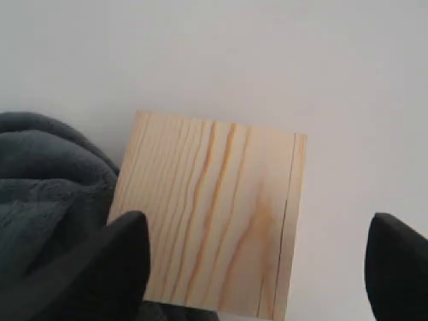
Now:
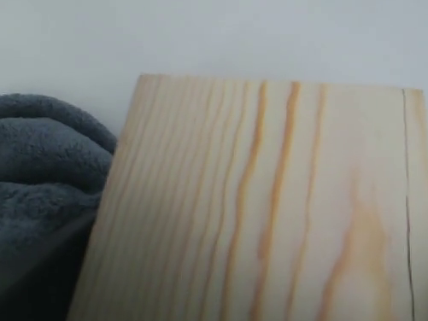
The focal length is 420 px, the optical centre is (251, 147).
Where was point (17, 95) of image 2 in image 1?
[8, 113]
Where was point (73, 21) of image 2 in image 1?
[50, 50]
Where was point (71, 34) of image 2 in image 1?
[49, 60]
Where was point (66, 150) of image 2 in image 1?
[60, 155]
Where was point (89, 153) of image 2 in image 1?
[78, 156]
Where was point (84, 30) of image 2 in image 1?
[60, 57]
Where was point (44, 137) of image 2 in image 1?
[42, 145]
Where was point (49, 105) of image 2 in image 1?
[40, 120]
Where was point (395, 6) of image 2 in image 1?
[304, 33]
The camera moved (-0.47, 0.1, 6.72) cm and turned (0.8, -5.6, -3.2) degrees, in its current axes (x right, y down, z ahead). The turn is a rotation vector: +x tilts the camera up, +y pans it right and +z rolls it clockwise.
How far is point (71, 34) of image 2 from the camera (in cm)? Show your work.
Same point in image 1: (49, 60)
Lens distortion: small
Corrected for the turn = (49, 60) rotated by (-0.8, 5.6, 3.2) degrees = (103, 60)
Parallax in x = 103 − 71 = 32 px
Pixels from centre = 103 − 251 = -148 px
Depth = (focal length × move right − pixels from centre × move ahead) ÷ parallax = (420 × (-0.47) − (-148) × 6.72) ÷ 32 = (-197.4 − (-994.56)) ÷ 32 = 797.16 ÷ 32 = 24.9 cm
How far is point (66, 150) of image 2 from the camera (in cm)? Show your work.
Same point in image 1: (60, 155)
Lens distortion: small
Corrected for the turn = (60, 155) rotated by (-0.8, 5.6, 3.2) degrees = (107, 151)
Parallax in x = 107 − 66 = 41 px
Pixels from centre = 107 − 251 = -144 px
Depth = (focal length × move right − pixels from centre × move ahead) ÷ parallax = (420 × (-0.47) − (-144) × 6.72) ÷ 41 = (-197.4 − (-967.68)) ÷ 41 = 770.28 ÷ 41 = 18.8 cm
